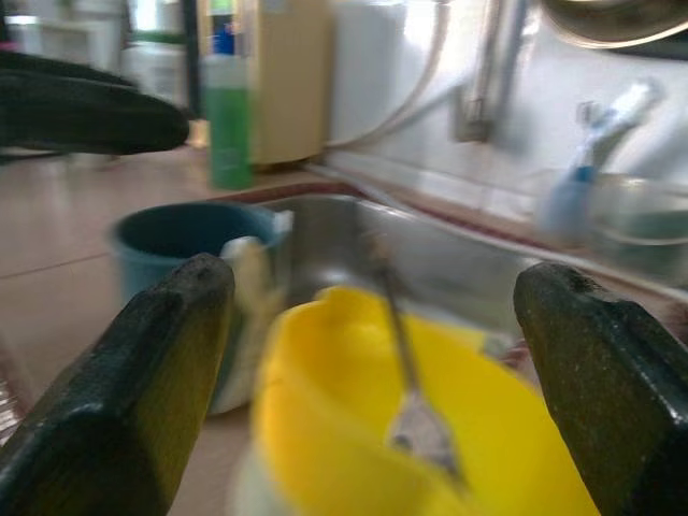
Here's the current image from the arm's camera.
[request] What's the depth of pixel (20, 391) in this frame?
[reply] 237 mm
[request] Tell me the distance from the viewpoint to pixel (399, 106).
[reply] 686 mm
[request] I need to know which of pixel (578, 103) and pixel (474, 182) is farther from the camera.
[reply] pixel (474, 182)
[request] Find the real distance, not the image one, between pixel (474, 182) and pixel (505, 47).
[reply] 180 mm
